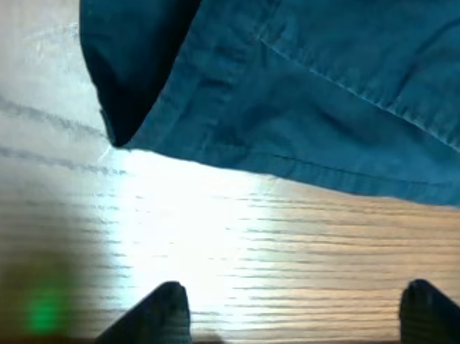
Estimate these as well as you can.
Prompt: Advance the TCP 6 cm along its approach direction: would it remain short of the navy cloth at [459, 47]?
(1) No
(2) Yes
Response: 2

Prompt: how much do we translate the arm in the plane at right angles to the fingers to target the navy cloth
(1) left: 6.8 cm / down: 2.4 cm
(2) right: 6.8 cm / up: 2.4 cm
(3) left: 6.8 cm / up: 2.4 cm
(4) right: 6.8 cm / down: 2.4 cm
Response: 2

